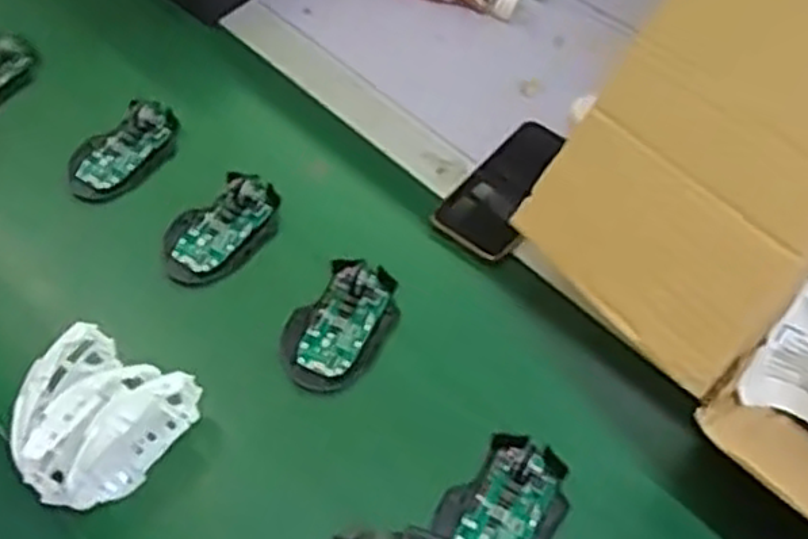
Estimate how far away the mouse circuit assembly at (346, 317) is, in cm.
71.3
